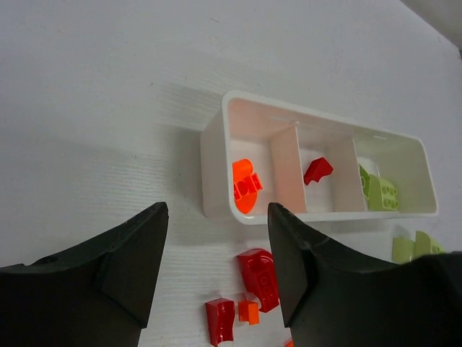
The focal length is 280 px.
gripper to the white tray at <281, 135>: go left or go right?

right

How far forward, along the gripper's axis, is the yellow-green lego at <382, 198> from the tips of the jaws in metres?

0.118

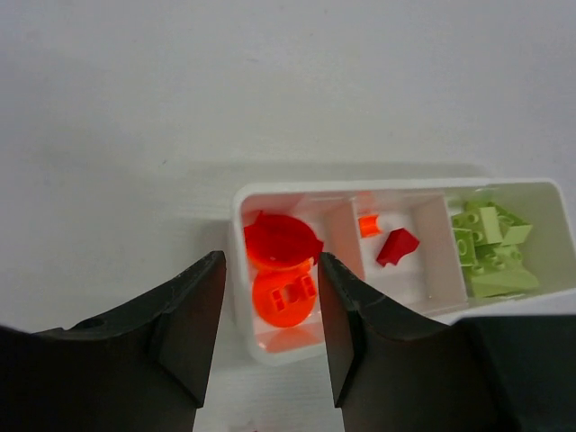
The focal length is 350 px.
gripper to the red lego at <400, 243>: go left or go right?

right

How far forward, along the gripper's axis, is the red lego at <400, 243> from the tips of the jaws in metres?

0.079

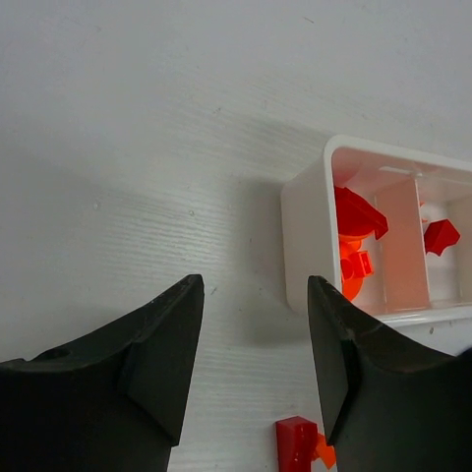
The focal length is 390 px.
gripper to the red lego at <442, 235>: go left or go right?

right

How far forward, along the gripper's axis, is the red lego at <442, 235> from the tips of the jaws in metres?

0.104

